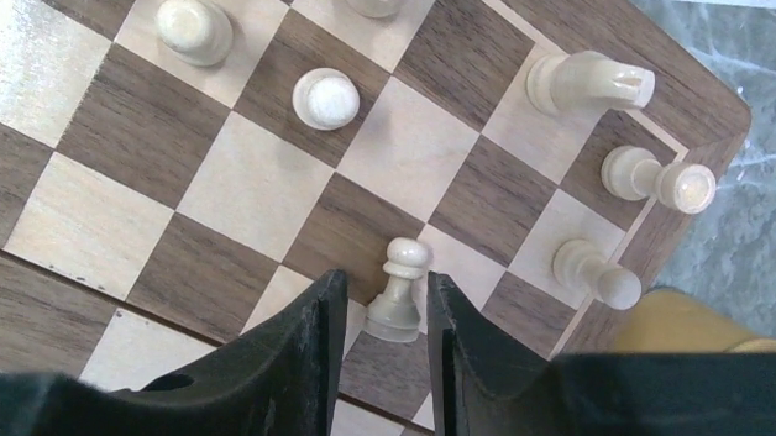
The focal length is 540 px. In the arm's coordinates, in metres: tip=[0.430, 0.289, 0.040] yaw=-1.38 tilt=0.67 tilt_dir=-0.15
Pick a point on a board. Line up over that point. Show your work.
Board: pixel (118, 203)
Spot straight below the gripper: (385, 283)
Gap right in the image ≈ -0.067 m
Gap up in the image ≈ 0.025 m
Image right, in the arm's axes = (cos(yaw), sin(yaw)) = (cos(-1.38), sin(-1.38)) = (0.190, -0.982)
Image up, in the arm's axes = (-sin(yaw), cos(yaw)) = (0.982, 0.190)
Move = gap right · image right + gap up · image up = -0.067 · (0.190, -0.982) + 0.025 · (0.982, 0.190) = (0.012, 0.071) m
Target = tip + move = (0.430, 0.289) + (0.012, 0.071) = (0.442, 0.360) m
Length of the move = √(0.012² + 0.071²) = 0.072 m
Lined up already (within 0.02 m)? 0.072 ≥ 0.02, so no
